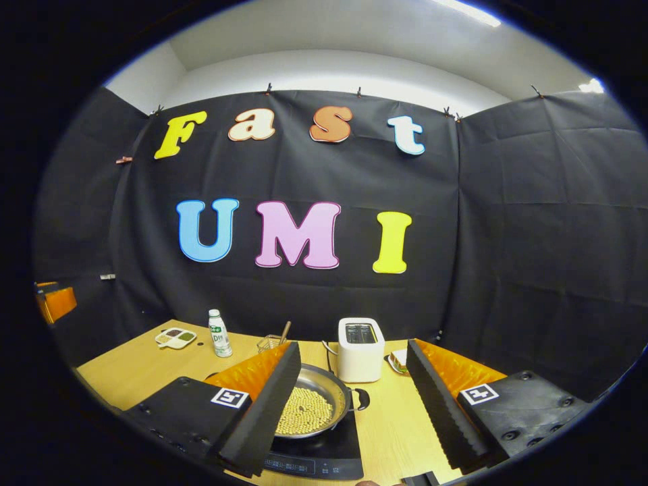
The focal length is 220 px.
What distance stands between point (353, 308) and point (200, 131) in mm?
1311

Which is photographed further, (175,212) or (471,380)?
(175,212)

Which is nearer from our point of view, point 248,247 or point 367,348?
point 367,348

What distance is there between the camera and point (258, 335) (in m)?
0.948

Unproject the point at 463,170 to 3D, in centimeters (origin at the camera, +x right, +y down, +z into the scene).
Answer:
(75.9, -47.3, 95.7)

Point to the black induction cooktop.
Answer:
(323,459)

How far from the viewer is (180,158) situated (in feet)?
2.843

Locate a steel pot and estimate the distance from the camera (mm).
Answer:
[316, 405], 360 mm

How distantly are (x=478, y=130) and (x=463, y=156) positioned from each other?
0.735ft

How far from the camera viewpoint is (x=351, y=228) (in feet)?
3.094

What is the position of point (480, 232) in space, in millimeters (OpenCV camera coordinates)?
(744, -64, 839)

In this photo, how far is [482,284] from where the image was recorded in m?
0.791

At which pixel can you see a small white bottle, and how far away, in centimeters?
[219, 333], 61.8 centimeters

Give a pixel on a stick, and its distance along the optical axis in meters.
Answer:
[286,330], 0.684 meters

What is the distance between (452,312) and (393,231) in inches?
23.04

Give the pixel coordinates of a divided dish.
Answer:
[175,337]

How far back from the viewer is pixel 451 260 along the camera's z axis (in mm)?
968

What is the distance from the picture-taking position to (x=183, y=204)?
2.885ft

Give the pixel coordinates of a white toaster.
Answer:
(360, 349)

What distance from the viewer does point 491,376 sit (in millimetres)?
60

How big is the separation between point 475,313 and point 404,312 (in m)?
0.364

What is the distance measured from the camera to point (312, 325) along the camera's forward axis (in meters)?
0.953
